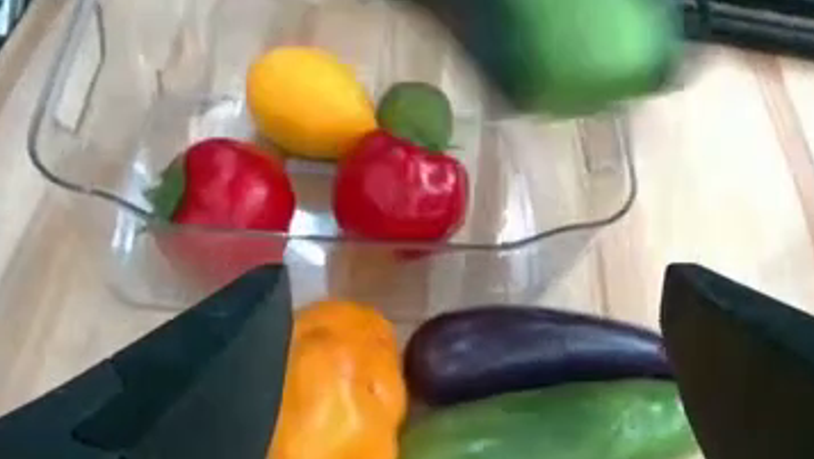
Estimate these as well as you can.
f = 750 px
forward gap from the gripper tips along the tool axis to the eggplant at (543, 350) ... 8.0 inches
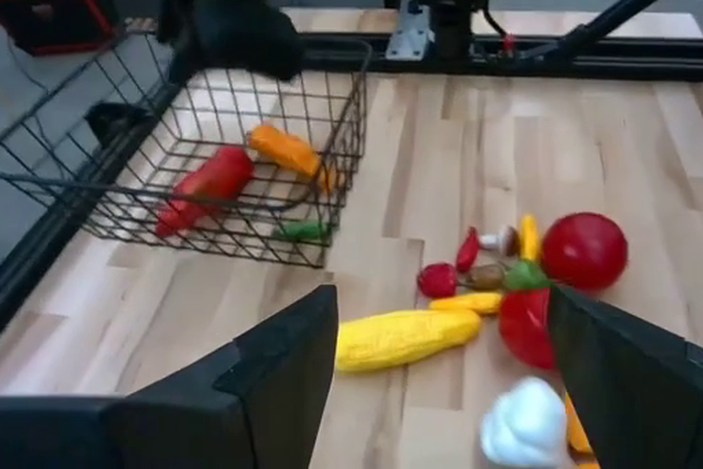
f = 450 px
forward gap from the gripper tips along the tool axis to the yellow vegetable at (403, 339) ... 7.4 inches
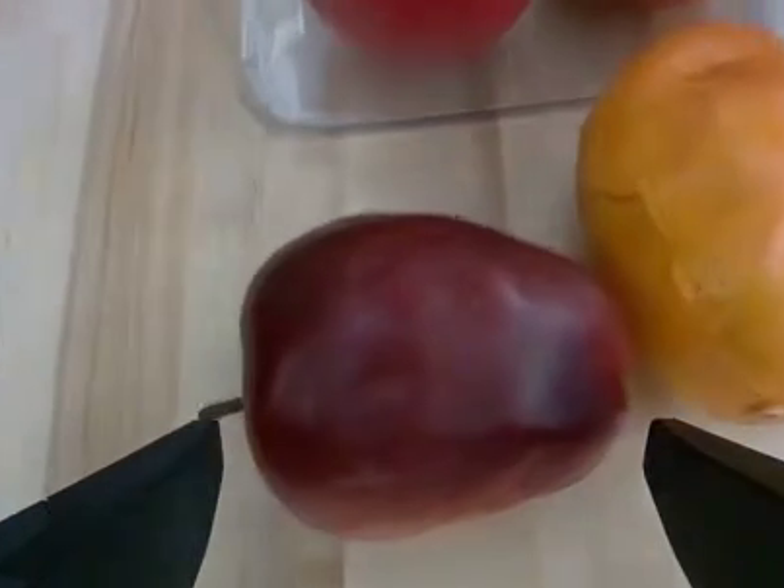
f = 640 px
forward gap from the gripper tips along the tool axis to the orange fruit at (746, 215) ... 0.7 inches
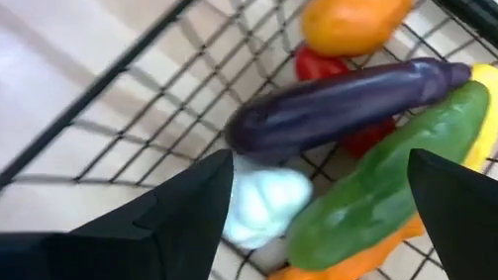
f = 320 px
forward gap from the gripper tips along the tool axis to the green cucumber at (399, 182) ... 2.5 inches
